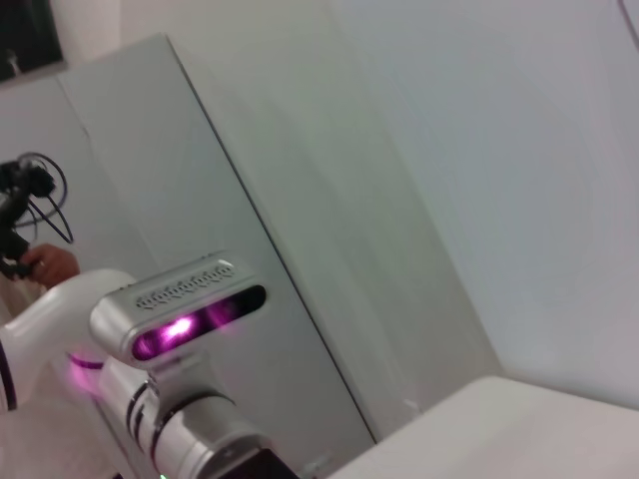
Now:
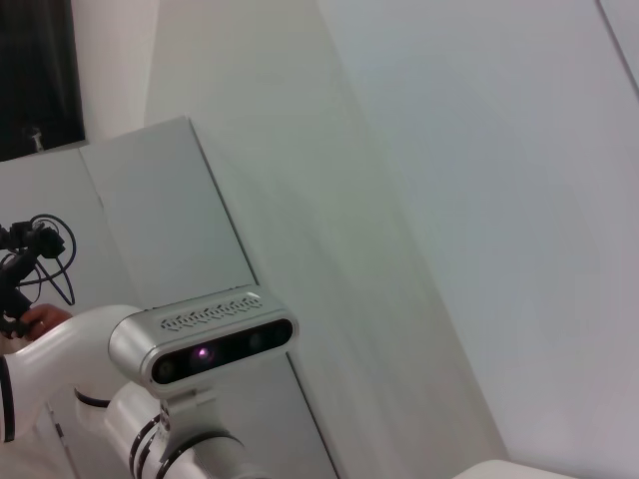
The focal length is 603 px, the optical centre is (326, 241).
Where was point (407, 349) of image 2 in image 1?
[404, 267]
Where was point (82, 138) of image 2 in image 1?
[59, 57]
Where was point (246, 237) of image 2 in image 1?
[237, 158]
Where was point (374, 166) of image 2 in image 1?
[362, 85]
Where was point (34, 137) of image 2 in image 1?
[10, 60]
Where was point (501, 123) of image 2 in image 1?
[490, 43]
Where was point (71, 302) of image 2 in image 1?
[70, 240]
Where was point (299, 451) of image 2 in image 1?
[306, 362]
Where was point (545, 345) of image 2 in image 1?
[538, 267]
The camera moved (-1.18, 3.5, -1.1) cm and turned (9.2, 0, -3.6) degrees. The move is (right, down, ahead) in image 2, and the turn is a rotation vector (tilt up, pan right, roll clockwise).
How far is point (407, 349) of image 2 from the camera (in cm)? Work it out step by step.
In image 1: (404, 267)
Lens distortion: small
With the camera's turn undone = (404, 267) rotated by (-9.2, 0, 3.6) degrees = (401, 370)
Shift in y = 370 − 349 = 21 px
Pixels from centre = 370 − 241 = 129 px
Depth = (focal length × move down − pixels from centre × move ahead) ÷ shift = (603 × 3.5 − 129 × (-1.1)) ÷ 21 = (2110.5 − (-141.9)) ÷ 21 = 2252.4 ÷ 21 = 107.3 cm
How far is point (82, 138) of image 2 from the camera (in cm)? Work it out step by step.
In image 1: (59, 57)
Lens distortion: small
With the camera's turn undone = (59, 57) rotated by (-9.2, 0, 3.6) degrees = (77, 143)
Shift in x = 77 − 82 = -5 px, too small to triangulate
Depth by eye ≈ 263.2 cm
